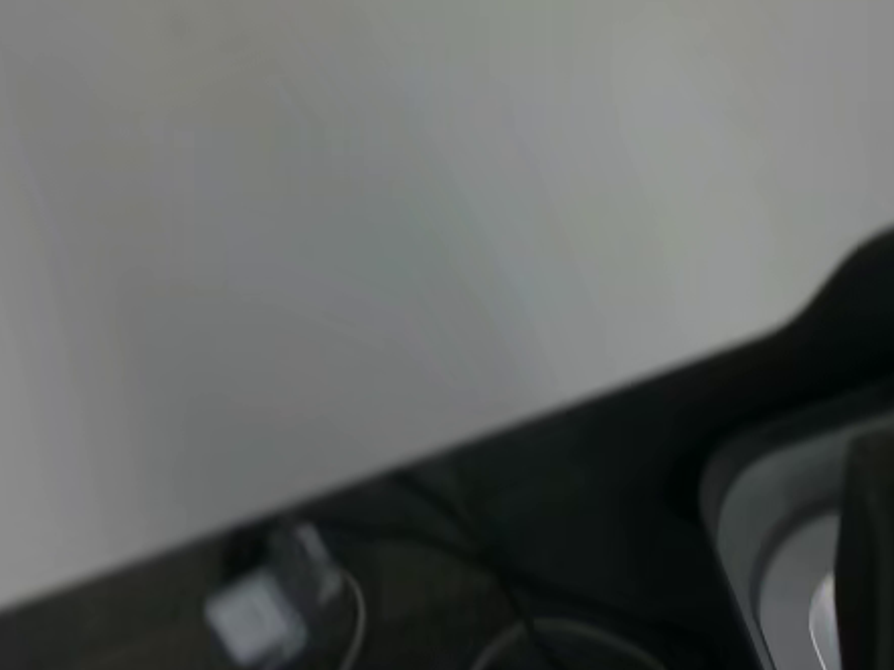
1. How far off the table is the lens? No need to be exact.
512 millimeters.
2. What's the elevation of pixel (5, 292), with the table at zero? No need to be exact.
0 millimeters.
